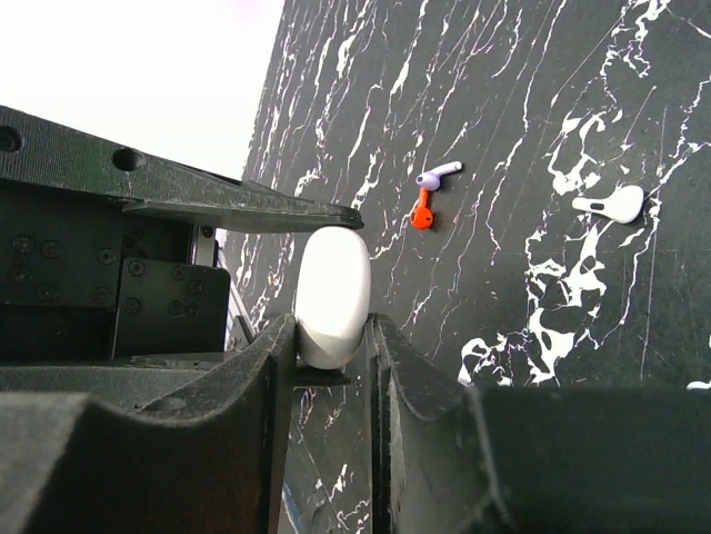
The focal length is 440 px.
Q: Which way should the wrist shift in the image, right or left, to go from hovering above the white earbud at (609, 204) to hovering above the purple-and-white earbud at (439, 172)?
[A] right [B] left
A: B
Q: To reach the white earbud at (609, 204) starting at the red earbud at (421, 209), which would be the wrong way to move in the image, left or right?
[A] left [B] right
A: A
Q: Which fits the blank to make this true, farther from or closer to: 'the purple-and-white earbud at (439, 172) is ___ the camera than the white earbud at (609, 204)'?
[A] closer to [B] farther from
A: B
